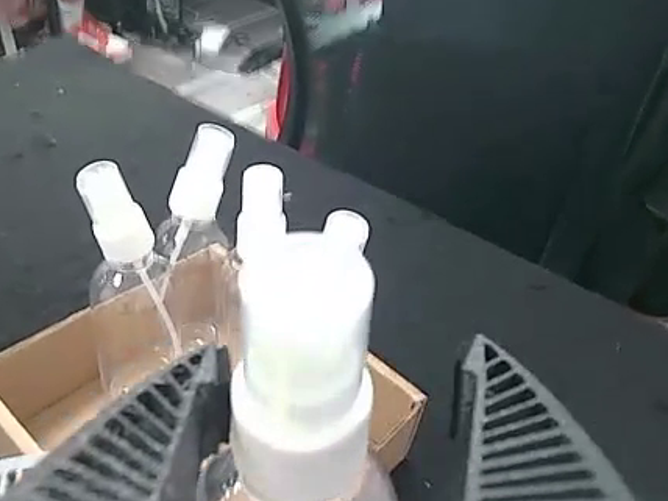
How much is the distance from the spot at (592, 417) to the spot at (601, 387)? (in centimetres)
2.4cm
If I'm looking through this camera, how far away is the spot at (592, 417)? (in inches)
15.5in
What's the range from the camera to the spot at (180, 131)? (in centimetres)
55.0cm
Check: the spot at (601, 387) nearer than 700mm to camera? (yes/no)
Yes
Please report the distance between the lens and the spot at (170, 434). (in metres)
0.100m
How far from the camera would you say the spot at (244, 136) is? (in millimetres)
564mm
